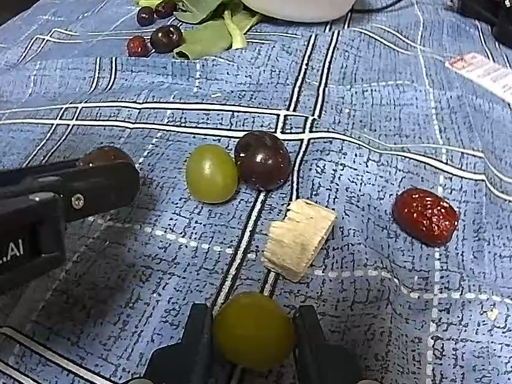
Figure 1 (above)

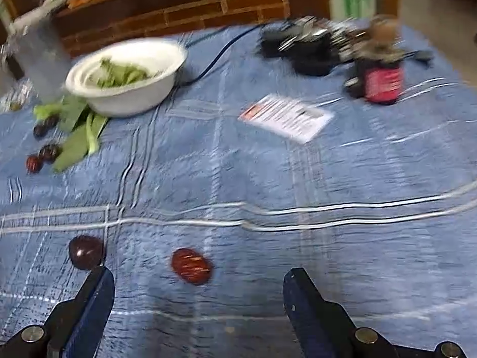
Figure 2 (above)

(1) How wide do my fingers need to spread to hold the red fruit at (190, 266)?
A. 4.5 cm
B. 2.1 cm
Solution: B
